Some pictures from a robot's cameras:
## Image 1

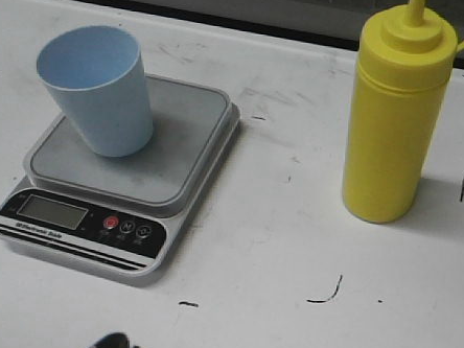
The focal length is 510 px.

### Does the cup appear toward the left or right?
Left.

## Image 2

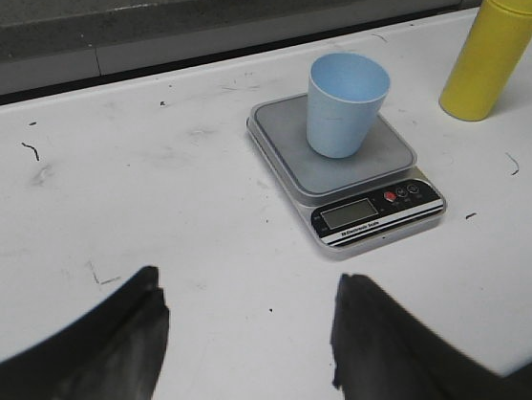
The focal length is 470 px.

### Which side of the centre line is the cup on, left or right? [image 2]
Right.

